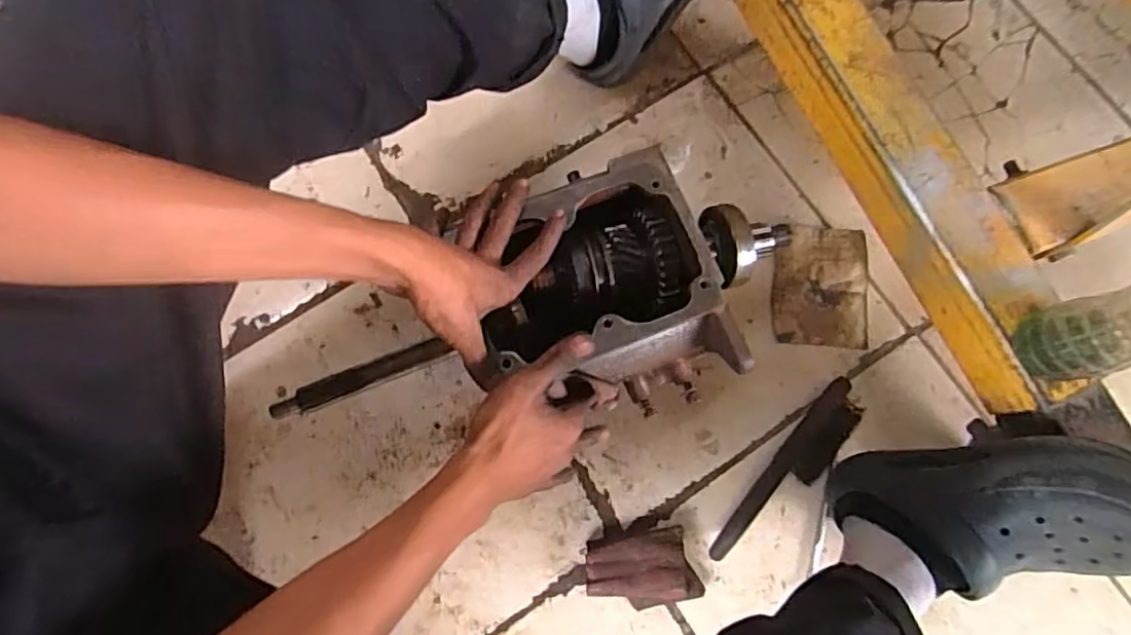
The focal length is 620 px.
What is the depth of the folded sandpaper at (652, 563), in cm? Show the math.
Edges: (587, 594), (697, 574)
Physical size across the view ≈ 11.6 cm
Apparent size = sqrt((697 - 587)^2 + (594 - 574)^2) = 112 px
Distance from the camera = focal length * physical size / apparent size = 620 * 11.6 / 112 = 64.2 cm
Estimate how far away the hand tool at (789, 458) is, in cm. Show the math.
Edges: (849, 380), (715, 561)
Physical size across the view ≈ 23.9 cm
Apparent size = sqrt((849 - 715)^2 + (561 - 380)^2) = 225 px
Distance from the camera = focal length * physical size / apparent size = 620 * 23.9 / 225 = 65.9 cm
